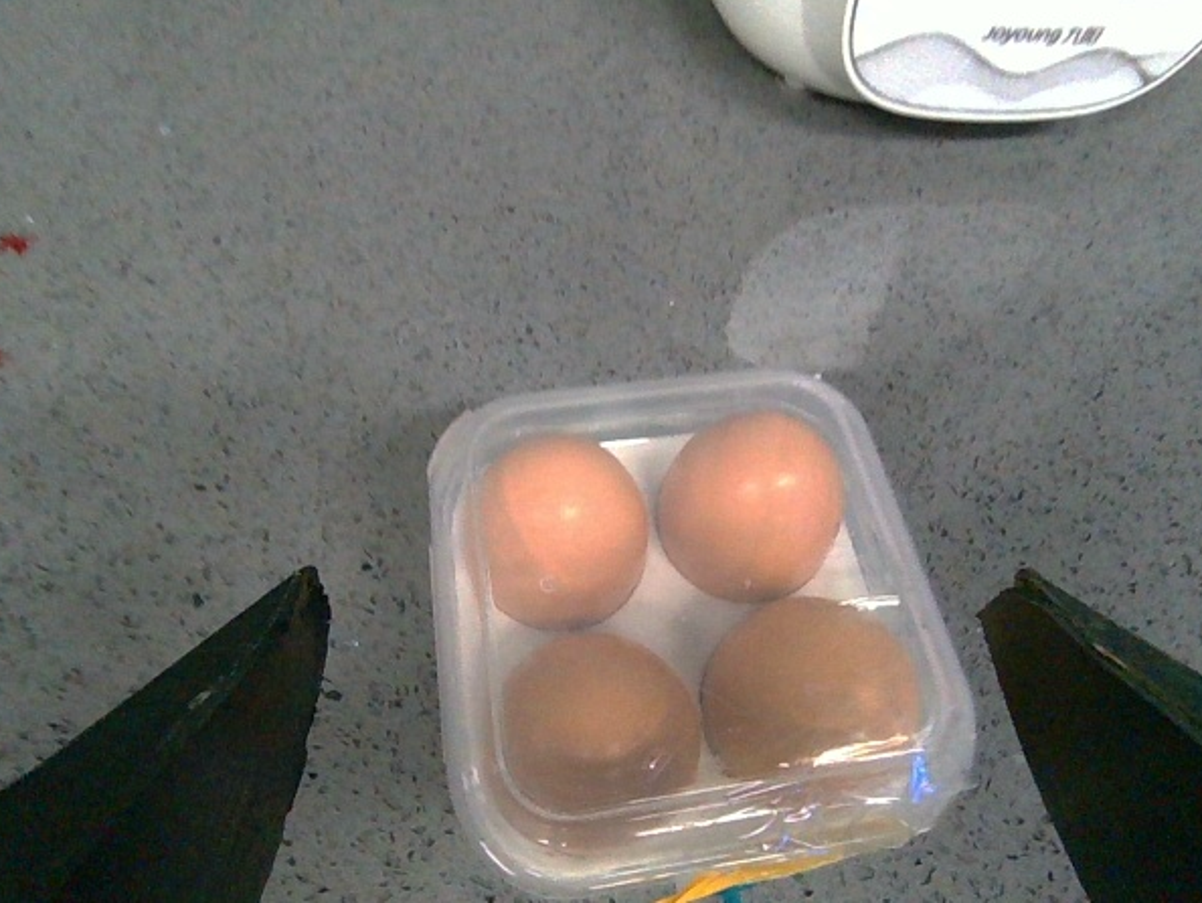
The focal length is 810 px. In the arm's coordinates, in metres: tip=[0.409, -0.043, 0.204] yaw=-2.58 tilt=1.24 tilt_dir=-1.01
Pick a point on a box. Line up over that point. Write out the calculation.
Box: at (794, 816)
Where the gripper would land: (624, 749)
Error right in the image ≈ 0.031 m
Error up in the image ≈ -0.009 m
Image right, in the arm's axes = (cos(yaw), sin(yaw)) = (cos(-2.58), sin(-2.58)) = (-0.846, -0.533)
Image up, in the arm's axes = (-sin(yaw), cos(yaw)) = (0.533, -0.846)
Move = error right * image right + error up * image up = 0.031 * (-0.846, -0.533) + (-0.009) * (0.533, -0.846) = (-0.031, -0.009) m
Target = tip + move = (0.409, -0.043) + (-0.031, -0.009) = (0.378, -0.052) m
Length of the move = sqrt((-0.031)^2 + (-0.009)^2) = 0.032 m
Lined up to begin with (within 0.02 m)? 0.032 >= 0.02, so no
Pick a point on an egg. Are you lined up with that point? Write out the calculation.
Egg: at (753, 497)
Where the gripper would land: (624, 749)
Error right in the image ≈ 0.029 m
Error up in the image ≈ 0.052 m
Image right, in the arm's axes = (cos(yaw), sin(yaw)) = (cos(-2.58), sin(-2.58)) = (-0.846, -0.533)
Image up, in the arm's axes = (-sin(yaw), cos(yaw)) = (0.533, -0.846)
Move = error right * image right + error up * image up = 0.029 * (-0.846, -0.533) + 0.052 * (0.533, -0.846) = (0.003, -0.059) m
Target = tip + move = (0.409, -0.043) + (0.003, -0.059) = (0.412, -0.102) m
Length of the move = sqrt(0.003^2 + (-0.059)^2) = 0.059 m
Lined up (within 0.02 m)? 0.059 >= 0.02, so no
